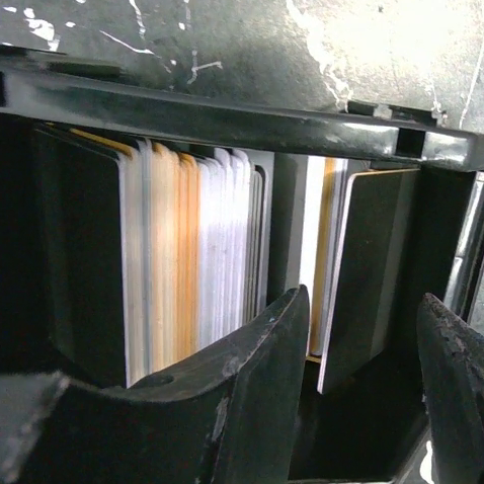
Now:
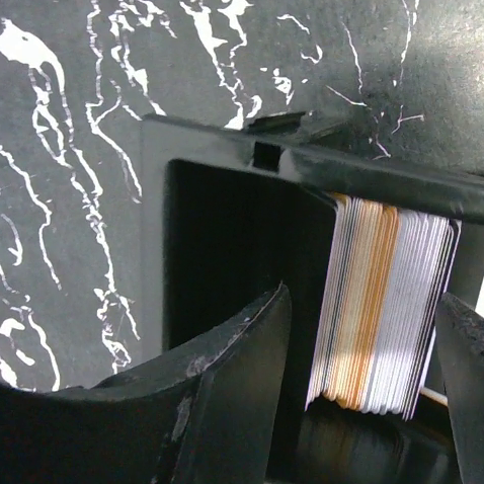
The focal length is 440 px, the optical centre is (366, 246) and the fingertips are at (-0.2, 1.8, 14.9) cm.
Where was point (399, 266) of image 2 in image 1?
[208, 225]
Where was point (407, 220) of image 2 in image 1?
[208, 169]
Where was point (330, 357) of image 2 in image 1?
[148, 334]
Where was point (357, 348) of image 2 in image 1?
[179, 318]
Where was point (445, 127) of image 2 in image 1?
[245, 74]
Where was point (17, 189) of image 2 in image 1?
out of view
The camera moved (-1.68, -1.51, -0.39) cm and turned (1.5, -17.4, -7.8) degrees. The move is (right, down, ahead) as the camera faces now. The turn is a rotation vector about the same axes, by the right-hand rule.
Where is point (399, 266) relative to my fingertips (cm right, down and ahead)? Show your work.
In image 1: (208, 225)
Lens distortion: small
Corrected for the turn = (208, 225) rotated by (-1.5, 17.4, 7.8) degrees = (351, 226)
Disparity in x = 351 − 399 = -48 px
Pixels from centre = 351 − 366 = -15 px
Depth = (focal length × move right − pixels from centre × move ahead) ÷ disparity = (440 × (-1.68) − (-15) × (-0.39)) ÷ (-48) = (-739.2 − 5.85) ÷ (-48) = -745.05 ÷ (-48) = 15.5 cm
Right of the camera = (x − centre x) × depth ÷ focal length = (399 − 366) × 15.5 ÷ 440 = 1.2 cm
Down from the camera = (y − centre y) × depth ÷ focal length = (266 − 246) × 15.5 ÷ 440 = 0.7 cm
Offset = (right, down, depth) − fingertips = (1.2, 0.7, 15.5) − (-0.2, 1.8, 14.9) = (1.4, -1.1, 0.6) cm
If I closed now, would that point be between the fingertips? maybe
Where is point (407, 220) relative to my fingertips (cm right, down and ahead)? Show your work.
In image 1: (208, 169)
Lens distortion: small
Corrected for the turn = (208, 169) rotated by (-1.5, 17.4, 7.8) degrees = (358, 174)
Disparity in x = 358 − 407 = -49 px
Pixels from centre = 358 − 366 = -8 px
Depth = (focal length × move right − pixels from centre × move ahead) ÷ disparity = (440 × (-1.68) − (-8) × (-0.39)) ÷ (-49) = (-739.2 − 3.12) ÷ (-49) = -742.32 ÷ (-49) = 15.1 cm
Right of the camera = (x − centre x) × depth ÷ focal length = (407 − 366) × 15.1 ÷ 440 = 1.4 cm
Down from the camera = (y − centre y) × depth ÷ focal length = (220 − 246) × 15.1 ÷ 440 = -0.9 cm
Offset = (right, down, depth) − fingertips = (1.4, -0.9, 15.1) − (-0.2, 1.8, 14.9) = (1.6, -2.7, 0.2) cm
If I closed now, would that point be between the fingertips? no
